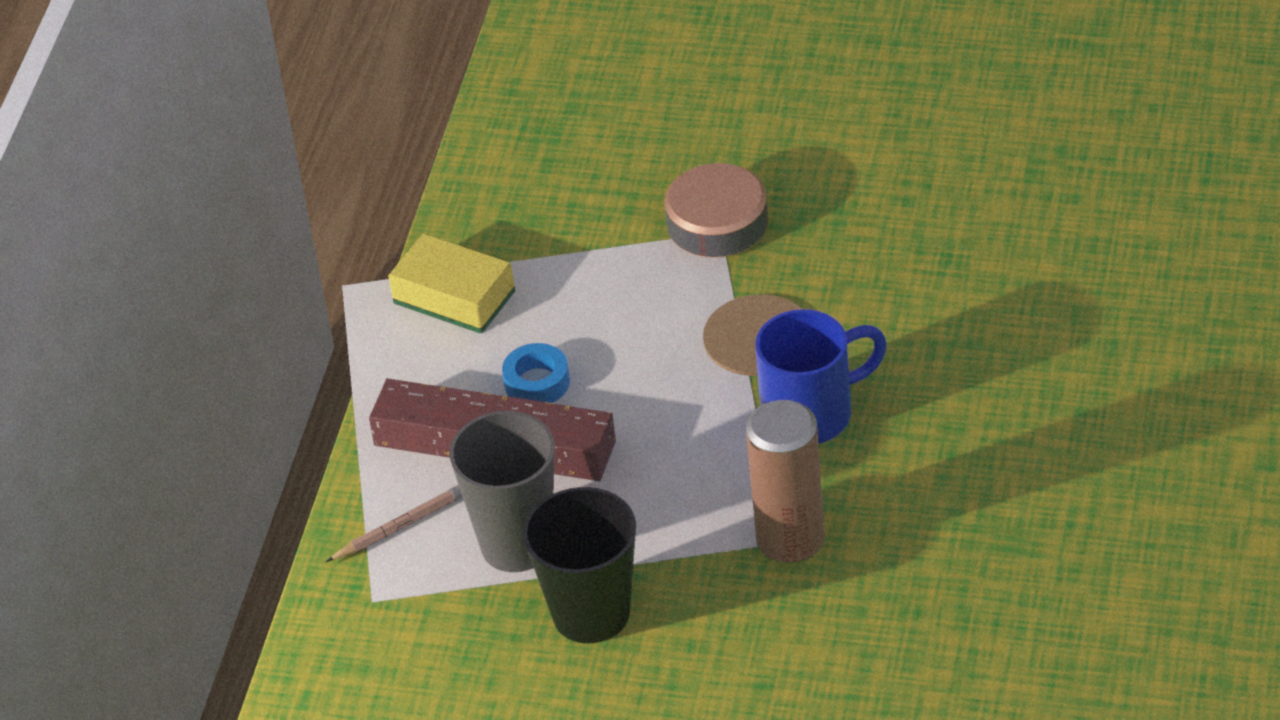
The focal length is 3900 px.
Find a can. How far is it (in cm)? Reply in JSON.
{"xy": [716, 210], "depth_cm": 321.3}
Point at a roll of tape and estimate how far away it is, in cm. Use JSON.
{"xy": [536, 360], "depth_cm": 314.6}
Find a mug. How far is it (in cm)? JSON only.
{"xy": [813, 365], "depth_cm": 310.4}
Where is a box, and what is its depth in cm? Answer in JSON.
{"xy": [451, 409], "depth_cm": 308.1}
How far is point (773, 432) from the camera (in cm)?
290.1
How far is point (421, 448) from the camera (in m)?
3.09
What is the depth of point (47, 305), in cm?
334.2
